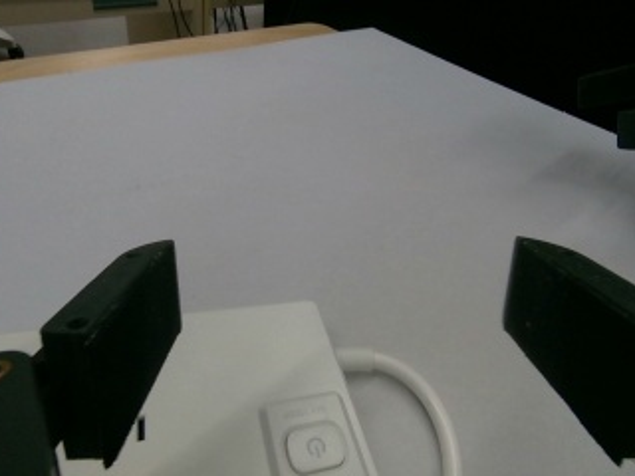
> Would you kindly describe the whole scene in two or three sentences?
A flat white device with a button and a white cable sits on a pale grey tabletop, seen between two dark gripper fingers. Most of the surface beyond it is empty. In the background there is a light wooden edge, some dark cables and a very dark area at the upper right.
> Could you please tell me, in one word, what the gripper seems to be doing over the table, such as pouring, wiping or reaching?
Reaching
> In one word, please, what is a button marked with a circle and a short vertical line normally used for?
Power
> Check whether the distance from the camera to the power button at (310, 447) exceeds 10 inches.
No
